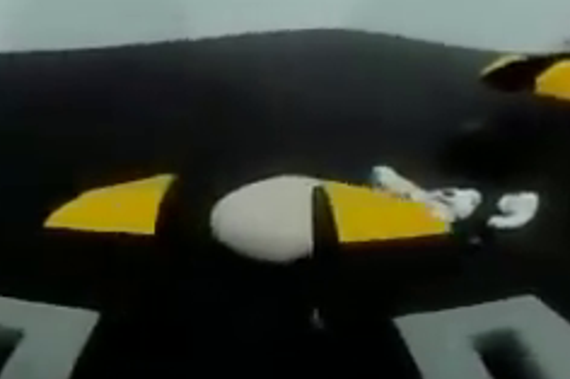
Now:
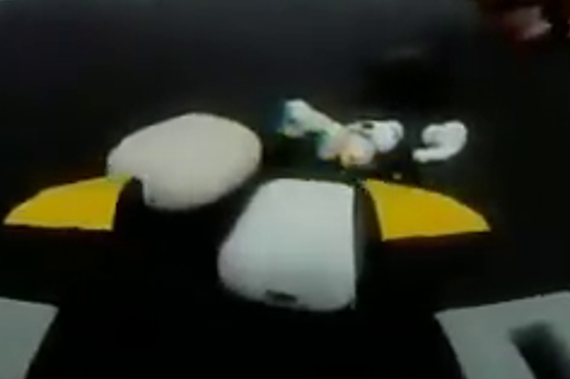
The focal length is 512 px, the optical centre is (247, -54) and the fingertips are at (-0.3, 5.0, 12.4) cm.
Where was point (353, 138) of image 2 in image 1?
[435, 204]
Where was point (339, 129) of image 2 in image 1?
[422, 194]
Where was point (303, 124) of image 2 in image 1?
[388, 188]
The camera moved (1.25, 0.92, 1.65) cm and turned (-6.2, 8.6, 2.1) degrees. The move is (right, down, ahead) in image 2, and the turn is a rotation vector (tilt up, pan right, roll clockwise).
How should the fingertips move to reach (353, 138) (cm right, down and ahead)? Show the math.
In image 1: (435, 204)
Lens distortion: too large to triangulate
Depth ≈ 22.1 cm
Right of the camera ≈ 4.9 cm
Down from the camera ≈ 8.9 cm
Offset = (right, down, depth) − fingertips = (4.9, 8.9, 22.1) − (-0.3, 5.0, 12.4) = (5.2, 3.9, 9.7) cm
Would the fingertips close on that exact spot? no
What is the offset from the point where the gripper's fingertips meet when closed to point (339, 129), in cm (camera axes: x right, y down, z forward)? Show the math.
In image 1: (422, 194)
Lens distortion: too large to triangulate
Depth ≈ 22.1 cm
Right of the camera ≈ 4.2 cm
Down from the camera ≈ 8.3 cm
Offset = (right, down, depth) − fingertips = (4.2, 8.3, 22.1) − (-0.3, 5.0, 12.4) = (4.5, 3.3, 9.7) cm
Would the fingertips close on that exact spot? no
